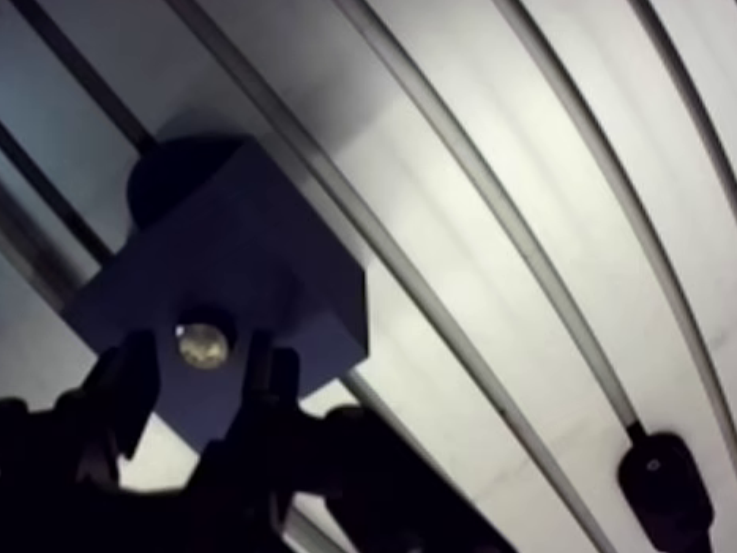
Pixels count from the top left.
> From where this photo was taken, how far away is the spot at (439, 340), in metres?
0.268m
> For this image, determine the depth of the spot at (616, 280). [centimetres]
25.8cm
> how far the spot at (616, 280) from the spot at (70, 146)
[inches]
9.7in
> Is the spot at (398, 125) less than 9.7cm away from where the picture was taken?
No
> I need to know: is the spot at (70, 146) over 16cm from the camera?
Yes
